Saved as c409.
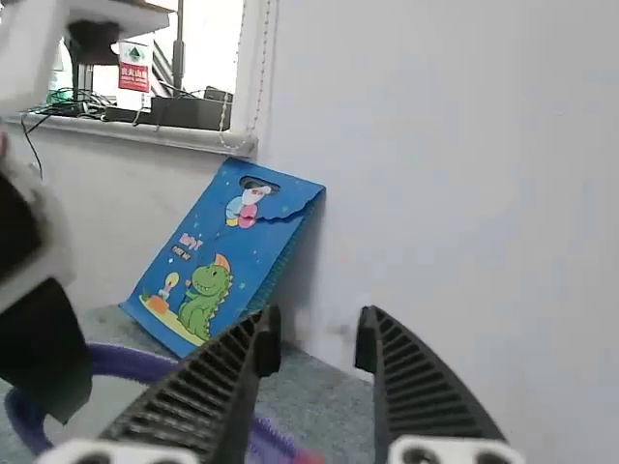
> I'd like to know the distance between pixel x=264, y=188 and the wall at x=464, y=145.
About 10 inches, straight-line.
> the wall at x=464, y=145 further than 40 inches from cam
No
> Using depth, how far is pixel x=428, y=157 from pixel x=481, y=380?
9 inches
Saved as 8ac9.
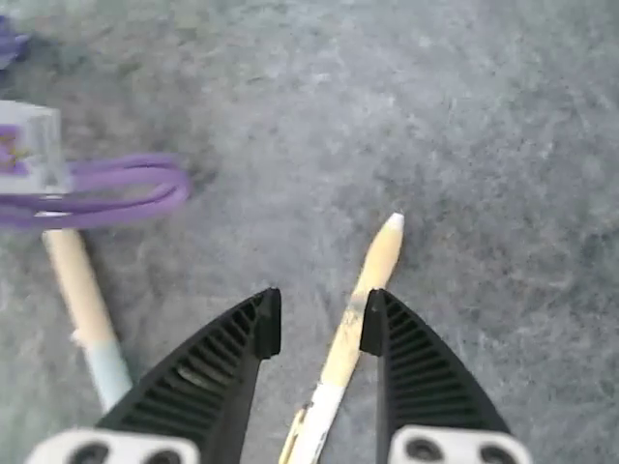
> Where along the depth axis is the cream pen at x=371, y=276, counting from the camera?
Roughly 7 inches from the viewpoint.
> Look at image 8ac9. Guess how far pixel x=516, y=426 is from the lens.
Around 6 inches.
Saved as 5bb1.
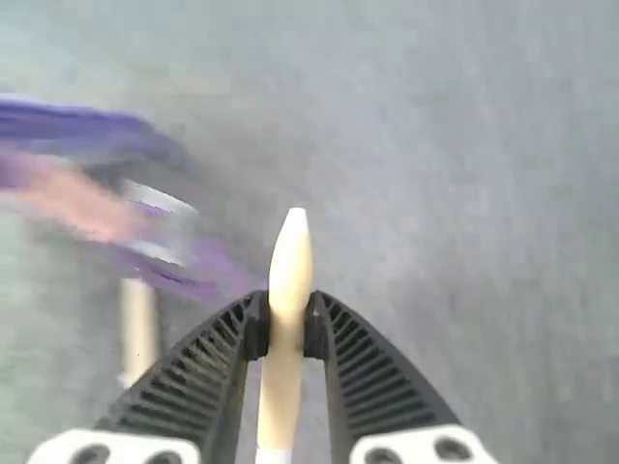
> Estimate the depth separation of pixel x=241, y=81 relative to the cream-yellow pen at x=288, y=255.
Approximately 7 inches.
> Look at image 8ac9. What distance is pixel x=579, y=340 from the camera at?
It's roughly 6 inches from the lens.
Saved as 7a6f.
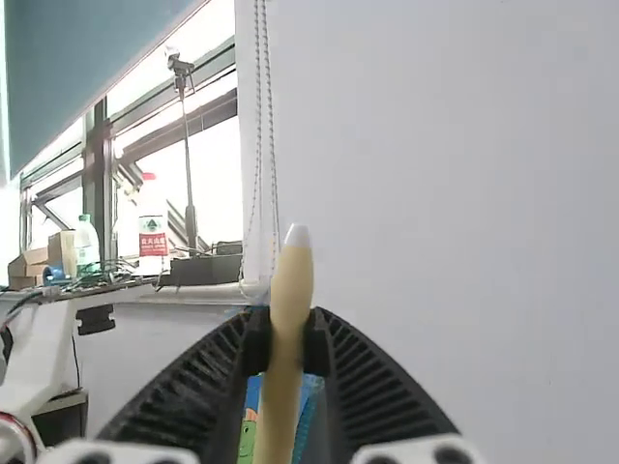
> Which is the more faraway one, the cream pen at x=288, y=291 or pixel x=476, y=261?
Pixel x=476, y=261 is further.
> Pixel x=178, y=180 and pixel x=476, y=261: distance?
I'd say 37 inches.
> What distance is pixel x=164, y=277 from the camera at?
The camera is 33 inches from pixel x=164, y=277.
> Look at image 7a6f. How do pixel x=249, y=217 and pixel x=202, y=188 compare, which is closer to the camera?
That would be pixel x=249, y=217.
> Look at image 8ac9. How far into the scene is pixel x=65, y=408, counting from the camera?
Roughly 8 inches.
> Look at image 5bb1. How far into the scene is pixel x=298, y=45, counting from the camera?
Maybe 12 inches.
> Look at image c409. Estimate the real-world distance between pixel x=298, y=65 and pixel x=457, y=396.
Estimated: 22 inches.
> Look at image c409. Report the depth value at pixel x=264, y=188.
22 inches, roughly.
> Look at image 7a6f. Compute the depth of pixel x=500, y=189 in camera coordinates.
Estimated at 18 inches.
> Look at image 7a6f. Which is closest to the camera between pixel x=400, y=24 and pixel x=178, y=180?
Looks like pixel x=400, y=24.
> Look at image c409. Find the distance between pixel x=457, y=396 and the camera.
Maybe 3 inches.
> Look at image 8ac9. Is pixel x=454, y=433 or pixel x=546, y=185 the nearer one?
It's pixel x=454, y=433.
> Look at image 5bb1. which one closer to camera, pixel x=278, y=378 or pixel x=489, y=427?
Pixel x=278, y=378.
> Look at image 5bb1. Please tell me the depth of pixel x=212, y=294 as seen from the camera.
Depth: 10 inches.
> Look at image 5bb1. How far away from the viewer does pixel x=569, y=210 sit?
Around 9 inches.
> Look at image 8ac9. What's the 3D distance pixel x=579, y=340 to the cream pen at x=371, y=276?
Roughly 3 inches.
